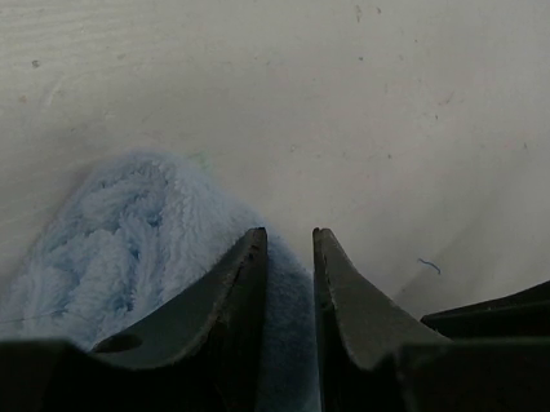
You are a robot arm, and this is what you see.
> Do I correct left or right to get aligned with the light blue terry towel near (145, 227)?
left
